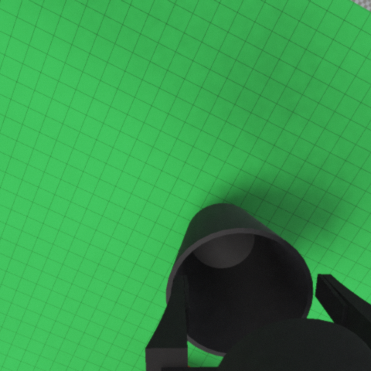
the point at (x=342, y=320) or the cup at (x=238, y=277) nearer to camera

Closer: the point at (x=342, y=320)

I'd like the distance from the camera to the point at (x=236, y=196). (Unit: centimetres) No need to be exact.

That's 26 cm.

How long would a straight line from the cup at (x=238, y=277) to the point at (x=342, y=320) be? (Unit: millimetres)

That's roughly 108 mm.

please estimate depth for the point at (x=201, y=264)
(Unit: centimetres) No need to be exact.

Estimated at 27 cm.

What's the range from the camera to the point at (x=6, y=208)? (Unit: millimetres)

About 262 mm from the camera.

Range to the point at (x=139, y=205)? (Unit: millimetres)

The point at (x=139, y=205) sits about 263 mm away.

